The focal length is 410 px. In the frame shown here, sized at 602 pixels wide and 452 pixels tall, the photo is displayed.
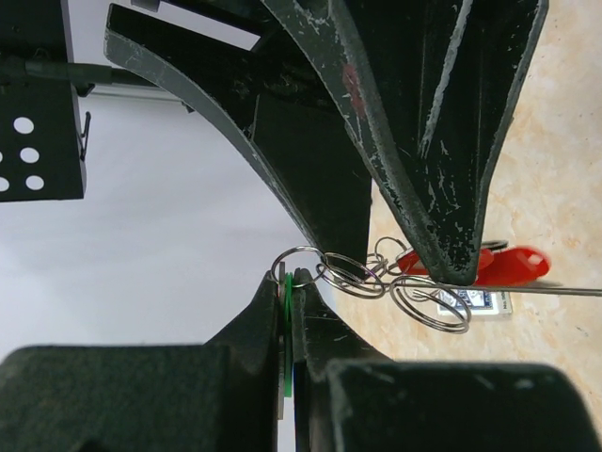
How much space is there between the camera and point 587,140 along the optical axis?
0.33 m

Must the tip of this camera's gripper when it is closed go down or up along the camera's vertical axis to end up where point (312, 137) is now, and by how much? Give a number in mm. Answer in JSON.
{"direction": "up", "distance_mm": 51}

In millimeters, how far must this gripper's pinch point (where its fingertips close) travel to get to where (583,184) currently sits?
305

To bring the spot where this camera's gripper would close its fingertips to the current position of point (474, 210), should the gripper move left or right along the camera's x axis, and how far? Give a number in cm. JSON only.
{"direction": "right", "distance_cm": 5.0}

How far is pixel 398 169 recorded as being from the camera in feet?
0.33

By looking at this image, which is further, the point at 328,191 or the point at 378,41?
the point at 328,191

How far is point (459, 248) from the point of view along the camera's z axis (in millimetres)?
106

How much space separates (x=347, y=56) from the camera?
8.9cm

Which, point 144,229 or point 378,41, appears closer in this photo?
point 378,41

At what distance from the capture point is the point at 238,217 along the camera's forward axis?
0.85 metres

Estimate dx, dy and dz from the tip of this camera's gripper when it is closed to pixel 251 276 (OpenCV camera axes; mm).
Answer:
(-95, 81, 658)

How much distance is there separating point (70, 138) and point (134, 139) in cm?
30.7

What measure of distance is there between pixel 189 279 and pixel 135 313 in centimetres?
11.2

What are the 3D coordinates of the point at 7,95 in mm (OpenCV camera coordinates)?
(-366, -163, 492)

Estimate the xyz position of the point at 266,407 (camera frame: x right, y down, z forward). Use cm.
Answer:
(-0.4, 2.3, 5.1)

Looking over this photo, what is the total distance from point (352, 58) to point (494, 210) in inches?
15.17

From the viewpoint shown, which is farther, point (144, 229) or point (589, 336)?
point (144, 229)

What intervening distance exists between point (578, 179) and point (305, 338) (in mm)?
348

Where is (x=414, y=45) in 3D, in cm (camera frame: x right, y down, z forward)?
(2.8, -4.4, 10.0)

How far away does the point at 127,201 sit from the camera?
31.12 inches

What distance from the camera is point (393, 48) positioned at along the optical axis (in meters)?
0.10

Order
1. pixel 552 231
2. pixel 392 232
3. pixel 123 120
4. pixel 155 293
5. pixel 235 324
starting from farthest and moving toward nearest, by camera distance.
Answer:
pixel 123 120
pixel 155 293
pixel 392 232
pixel 552 231
pixel 235 324

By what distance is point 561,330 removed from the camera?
35.5 cm

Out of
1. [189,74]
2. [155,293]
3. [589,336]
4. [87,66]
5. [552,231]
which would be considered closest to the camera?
[189,74]

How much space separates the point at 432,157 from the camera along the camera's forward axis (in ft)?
0.34

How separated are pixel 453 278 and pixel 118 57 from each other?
127 mm

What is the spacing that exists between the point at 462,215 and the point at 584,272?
300 millimetres
